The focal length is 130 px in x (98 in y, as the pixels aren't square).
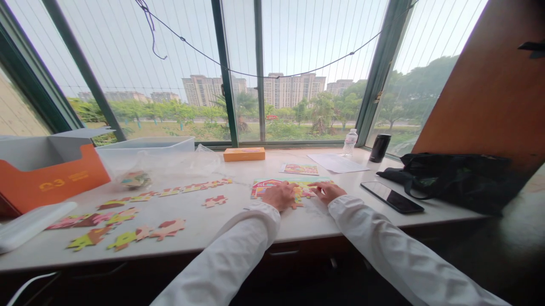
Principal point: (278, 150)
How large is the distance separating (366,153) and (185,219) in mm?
1281

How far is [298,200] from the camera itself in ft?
1.390

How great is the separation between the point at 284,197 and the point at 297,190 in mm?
113

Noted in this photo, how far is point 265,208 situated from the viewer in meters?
0.320

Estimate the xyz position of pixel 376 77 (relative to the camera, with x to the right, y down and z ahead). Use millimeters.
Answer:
(628, -625, 868)

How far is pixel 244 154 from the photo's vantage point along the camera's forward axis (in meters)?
0.744

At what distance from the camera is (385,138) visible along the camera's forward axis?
0.720m

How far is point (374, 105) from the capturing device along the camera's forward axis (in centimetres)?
95.7

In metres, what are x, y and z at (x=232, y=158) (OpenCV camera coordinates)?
(-0.257, 0.058, 0.733)

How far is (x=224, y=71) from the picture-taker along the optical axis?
0.723m

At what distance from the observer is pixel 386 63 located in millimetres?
817

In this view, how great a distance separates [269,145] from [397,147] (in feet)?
2.721

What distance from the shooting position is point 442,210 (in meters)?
0.391

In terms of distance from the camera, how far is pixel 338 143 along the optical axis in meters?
1.101

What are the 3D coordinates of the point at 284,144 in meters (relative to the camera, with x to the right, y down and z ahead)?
(0.042, -0.063, 1.033)

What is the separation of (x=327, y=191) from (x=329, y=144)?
0.760 metres

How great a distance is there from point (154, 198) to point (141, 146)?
57.2cm

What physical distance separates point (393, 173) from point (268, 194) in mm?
529
